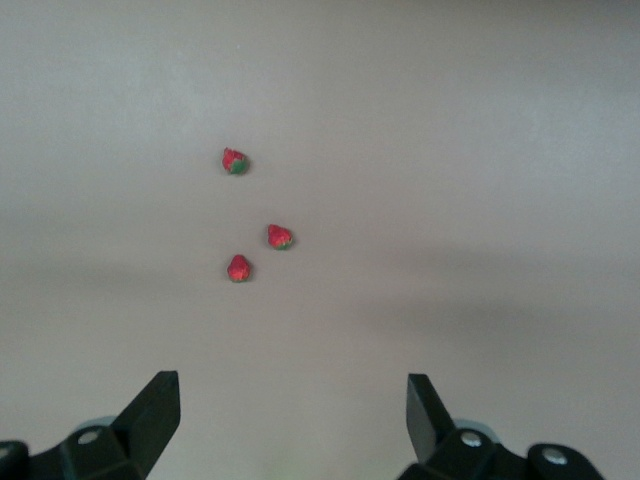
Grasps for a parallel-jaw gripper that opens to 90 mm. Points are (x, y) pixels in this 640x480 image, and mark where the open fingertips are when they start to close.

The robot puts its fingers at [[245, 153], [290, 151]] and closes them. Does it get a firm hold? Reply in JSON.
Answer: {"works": false, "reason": "misses"}

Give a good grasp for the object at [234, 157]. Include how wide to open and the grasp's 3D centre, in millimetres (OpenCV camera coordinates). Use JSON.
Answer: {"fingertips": [[218, 160], [253, 161]], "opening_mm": 48, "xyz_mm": [-119, -110, 530]}

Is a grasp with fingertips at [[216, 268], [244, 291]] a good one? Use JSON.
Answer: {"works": false, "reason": "slips"}

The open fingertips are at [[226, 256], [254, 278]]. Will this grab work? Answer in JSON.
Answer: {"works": true}

